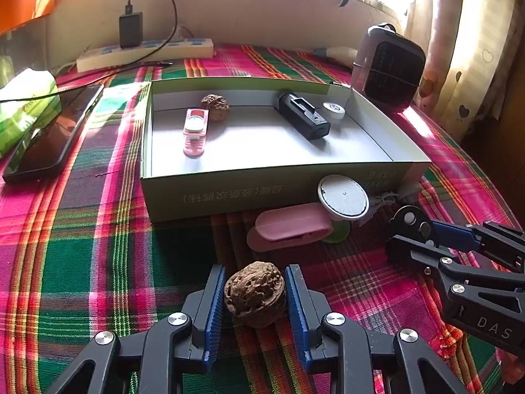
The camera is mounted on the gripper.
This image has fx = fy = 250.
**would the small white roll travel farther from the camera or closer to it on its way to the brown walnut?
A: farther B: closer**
B

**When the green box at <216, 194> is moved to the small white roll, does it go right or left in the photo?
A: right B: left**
A

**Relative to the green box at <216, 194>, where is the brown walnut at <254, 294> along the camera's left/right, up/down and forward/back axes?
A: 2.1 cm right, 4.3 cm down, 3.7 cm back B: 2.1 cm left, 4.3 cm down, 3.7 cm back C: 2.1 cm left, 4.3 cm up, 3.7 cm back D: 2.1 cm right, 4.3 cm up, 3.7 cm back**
A

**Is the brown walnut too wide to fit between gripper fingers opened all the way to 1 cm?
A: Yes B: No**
A

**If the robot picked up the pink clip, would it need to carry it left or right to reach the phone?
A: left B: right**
A

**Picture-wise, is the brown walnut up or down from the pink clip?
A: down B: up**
A

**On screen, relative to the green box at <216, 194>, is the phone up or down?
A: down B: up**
B

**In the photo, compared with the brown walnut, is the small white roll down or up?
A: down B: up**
B

